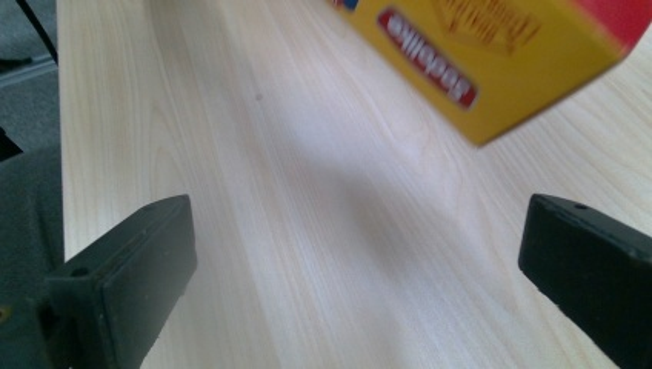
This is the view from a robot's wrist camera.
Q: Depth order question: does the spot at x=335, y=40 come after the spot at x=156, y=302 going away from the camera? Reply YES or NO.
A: YES.
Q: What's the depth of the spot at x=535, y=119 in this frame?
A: 0.243 m.
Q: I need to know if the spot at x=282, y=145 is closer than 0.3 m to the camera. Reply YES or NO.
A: YES.
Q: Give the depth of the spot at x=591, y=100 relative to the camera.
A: 0.249 m.
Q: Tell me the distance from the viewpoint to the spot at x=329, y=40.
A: 0.286 m.
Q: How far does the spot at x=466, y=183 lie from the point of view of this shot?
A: 0.222 m.
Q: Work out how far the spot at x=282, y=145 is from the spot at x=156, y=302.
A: 0.177 m.
